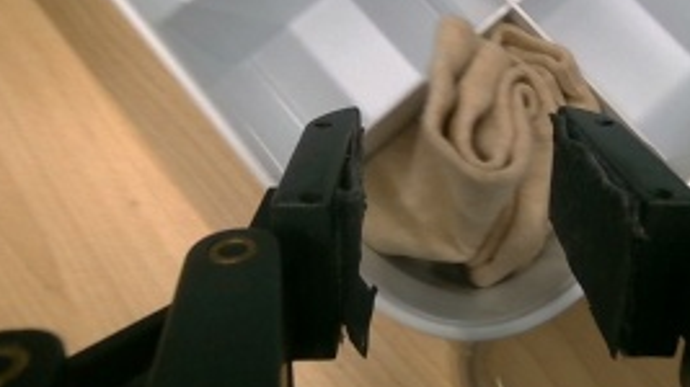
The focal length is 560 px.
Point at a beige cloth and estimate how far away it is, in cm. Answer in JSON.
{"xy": [458, 179], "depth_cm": 13.0}
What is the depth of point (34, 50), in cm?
21.7
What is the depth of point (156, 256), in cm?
20.1
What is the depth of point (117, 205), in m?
0.205
